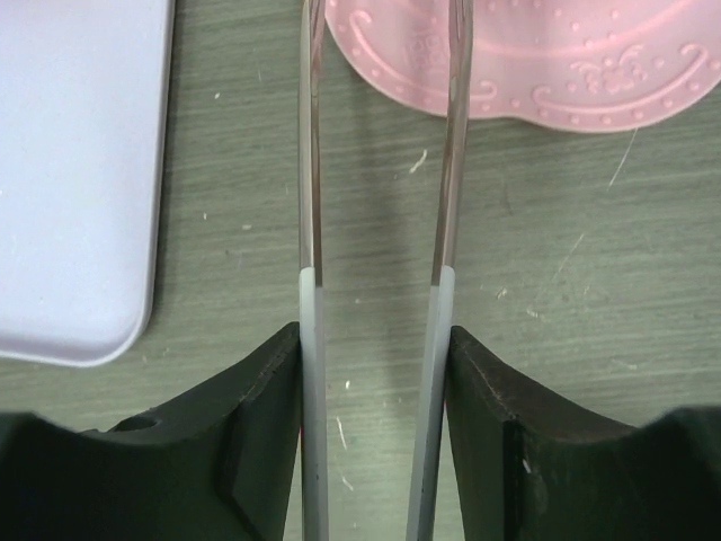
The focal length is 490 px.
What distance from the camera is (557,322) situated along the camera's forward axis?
223 mm

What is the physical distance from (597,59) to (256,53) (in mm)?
154

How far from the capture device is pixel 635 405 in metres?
0.221

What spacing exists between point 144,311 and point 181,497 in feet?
0.646

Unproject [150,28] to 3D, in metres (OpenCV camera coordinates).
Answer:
(-0.099, -0.115, 0.236)

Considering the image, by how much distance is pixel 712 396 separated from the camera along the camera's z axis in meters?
0.216

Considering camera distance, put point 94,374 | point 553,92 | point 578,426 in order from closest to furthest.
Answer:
point 578,426, point 553,92, point 94,374

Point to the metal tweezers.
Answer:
[311, 168]

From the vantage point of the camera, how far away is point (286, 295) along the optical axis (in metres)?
0.239

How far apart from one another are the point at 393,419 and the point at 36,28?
258mm

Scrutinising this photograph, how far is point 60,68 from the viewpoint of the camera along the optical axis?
0.798ft

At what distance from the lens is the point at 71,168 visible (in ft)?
0.808

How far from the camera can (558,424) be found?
2.79 inches

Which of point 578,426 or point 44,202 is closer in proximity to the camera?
point 578,426

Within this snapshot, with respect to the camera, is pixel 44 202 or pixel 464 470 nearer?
pixel 464 470

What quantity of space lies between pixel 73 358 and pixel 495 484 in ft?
0.760

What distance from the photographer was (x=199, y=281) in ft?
0.803

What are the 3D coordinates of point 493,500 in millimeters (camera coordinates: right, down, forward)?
(23, 39, 81)
